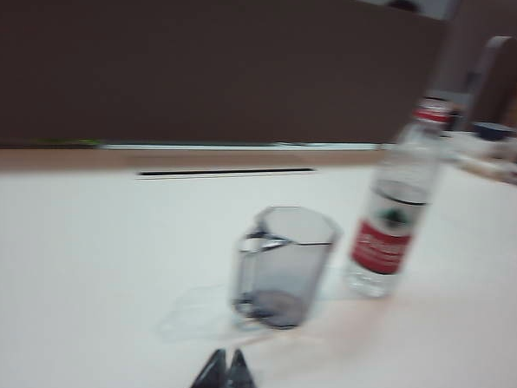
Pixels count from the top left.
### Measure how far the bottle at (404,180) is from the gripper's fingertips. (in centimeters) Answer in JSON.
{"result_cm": 36.3}

